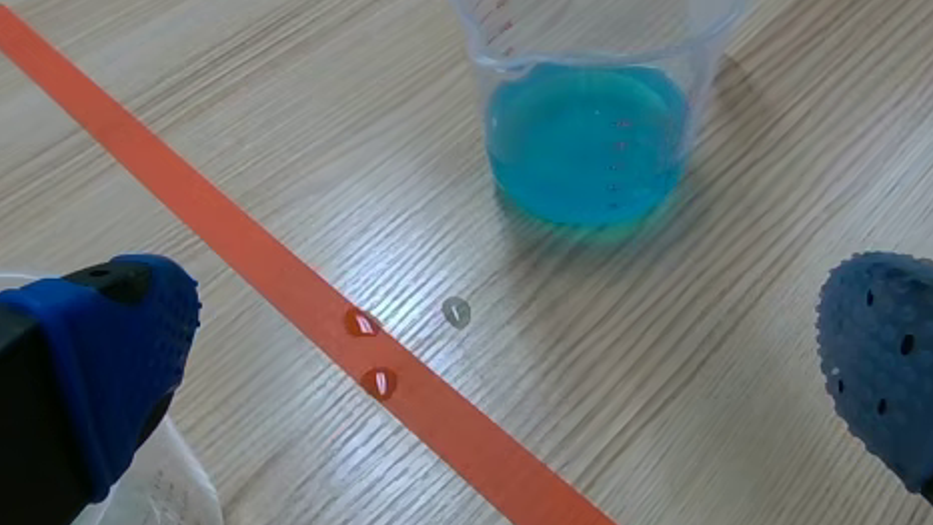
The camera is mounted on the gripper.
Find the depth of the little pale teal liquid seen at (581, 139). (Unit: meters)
I'd estimate 0.253 meters.

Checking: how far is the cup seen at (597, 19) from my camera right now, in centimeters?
Its depth is about 30.9 centimeters.

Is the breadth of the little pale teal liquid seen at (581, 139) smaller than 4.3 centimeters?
no

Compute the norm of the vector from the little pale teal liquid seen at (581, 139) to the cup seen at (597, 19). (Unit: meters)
I'd say 0.080 meters.

